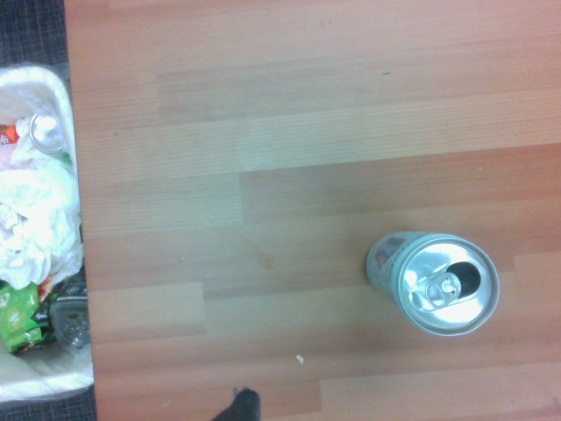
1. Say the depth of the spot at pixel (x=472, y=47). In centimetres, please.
43.9 cm
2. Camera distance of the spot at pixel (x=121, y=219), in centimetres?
44.0 cm
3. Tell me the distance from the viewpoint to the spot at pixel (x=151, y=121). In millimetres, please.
441 mm
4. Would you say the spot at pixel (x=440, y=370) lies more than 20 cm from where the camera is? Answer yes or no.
yes
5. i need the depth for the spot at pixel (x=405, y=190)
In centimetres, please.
43.5 cm
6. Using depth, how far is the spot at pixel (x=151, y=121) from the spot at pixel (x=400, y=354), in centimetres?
27.9 cm
